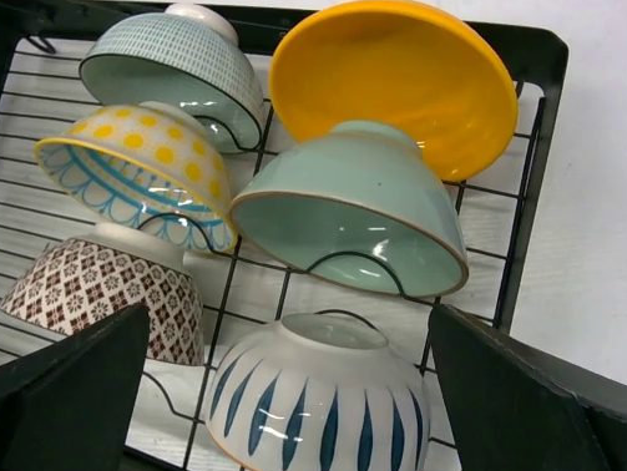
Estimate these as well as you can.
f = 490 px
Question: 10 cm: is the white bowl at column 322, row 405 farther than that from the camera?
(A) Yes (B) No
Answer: (A) Yes

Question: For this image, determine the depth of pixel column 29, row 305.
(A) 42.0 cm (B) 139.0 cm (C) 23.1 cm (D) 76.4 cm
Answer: (C) 23.1 cm

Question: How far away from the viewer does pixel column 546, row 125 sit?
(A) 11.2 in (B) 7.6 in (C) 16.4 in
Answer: (A) 11.2 in

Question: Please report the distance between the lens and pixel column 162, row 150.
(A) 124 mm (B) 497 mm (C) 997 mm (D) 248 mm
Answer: (D) 248 mm

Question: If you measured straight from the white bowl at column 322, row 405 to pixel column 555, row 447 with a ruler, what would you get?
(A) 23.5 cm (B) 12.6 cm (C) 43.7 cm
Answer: (B) 12.6 cm

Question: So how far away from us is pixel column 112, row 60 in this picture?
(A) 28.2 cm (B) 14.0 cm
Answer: (A) 28.2 cm

